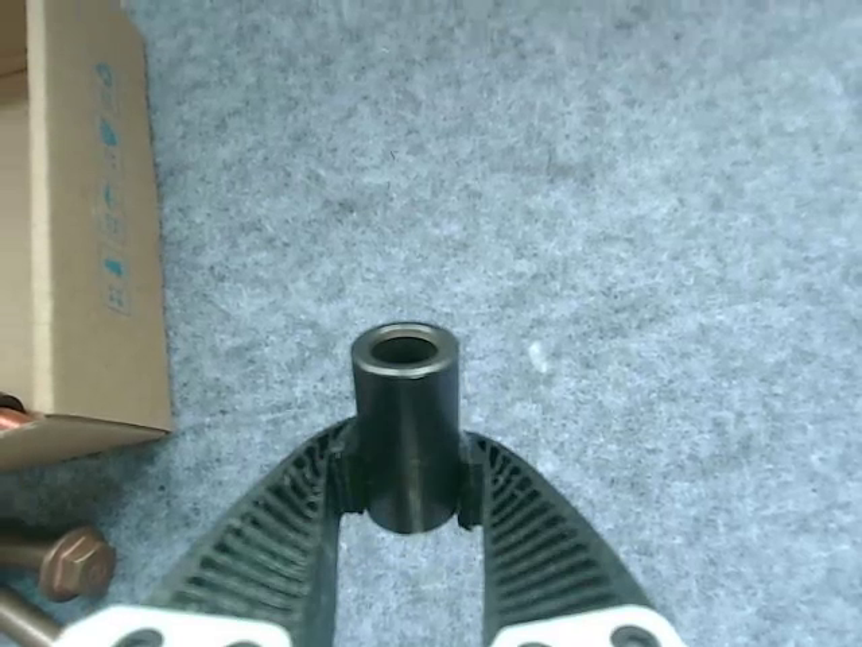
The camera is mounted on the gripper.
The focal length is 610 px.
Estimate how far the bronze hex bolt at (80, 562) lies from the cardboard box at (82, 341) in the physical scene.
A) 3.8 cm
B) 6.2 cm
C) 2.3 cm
B
